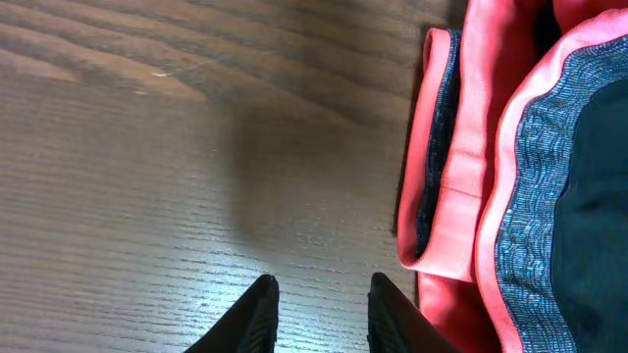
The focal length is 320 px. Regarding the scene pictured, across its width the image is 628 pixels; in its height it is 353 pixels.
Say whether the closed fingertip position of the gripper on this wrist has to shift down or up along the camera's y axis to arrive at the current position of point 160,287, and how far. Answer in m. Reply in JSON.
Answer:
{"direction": "down", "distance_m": 0.021}

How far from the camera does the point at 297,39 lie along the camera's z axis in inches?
6.34

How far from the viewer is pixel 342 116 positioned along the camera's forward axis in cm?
16.4

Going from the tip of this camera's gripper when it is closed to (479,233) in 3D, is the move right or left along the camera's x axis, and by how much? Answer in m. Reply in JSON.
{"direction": "right", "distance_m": 0.068}

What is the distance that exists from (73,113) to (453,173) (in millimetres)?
177

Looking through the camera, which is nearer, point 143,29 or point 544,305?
point 544,305

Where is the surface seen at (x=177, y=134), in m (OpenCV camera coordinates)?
(-0.068, -0.021, 0.155)

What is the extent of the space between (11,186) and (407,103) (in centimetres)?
19.6

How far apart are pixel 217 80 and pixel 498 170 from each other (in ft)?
0.44

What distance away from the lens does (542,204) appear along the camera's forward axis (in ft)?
0.44

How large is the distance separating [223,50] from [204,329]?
5.48 inches

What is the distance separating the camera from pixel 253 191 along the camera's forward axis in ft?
0.52

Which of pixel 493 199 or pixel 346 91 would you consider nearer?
pixel 493 199

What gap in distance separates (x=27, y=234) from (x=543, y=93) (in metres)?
0.23

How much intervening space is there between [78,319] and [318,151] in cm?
14.1

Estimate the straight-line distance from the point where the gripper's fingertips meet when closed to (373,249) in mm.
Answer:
78

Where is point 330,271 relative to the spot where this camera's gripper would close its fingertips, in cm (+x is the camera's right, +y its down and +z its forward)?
(0.8, 1.5, 6.9)

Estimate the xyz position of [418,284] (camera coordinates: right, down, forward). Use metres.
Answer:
(0.053, 0.055, 0.163)

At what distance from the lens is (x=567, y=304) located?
138 millimetres

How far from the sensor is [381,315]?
2.92 inches

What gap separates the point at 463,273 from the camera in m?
0.13

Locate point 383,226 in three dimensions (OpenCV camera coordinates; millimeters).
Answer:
(35, 26, 167)

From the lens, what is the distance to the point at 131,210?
153 mm

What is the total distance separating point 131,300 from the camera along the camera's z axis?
0.15m

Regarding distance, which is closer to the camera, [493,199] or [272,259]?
[493,199]
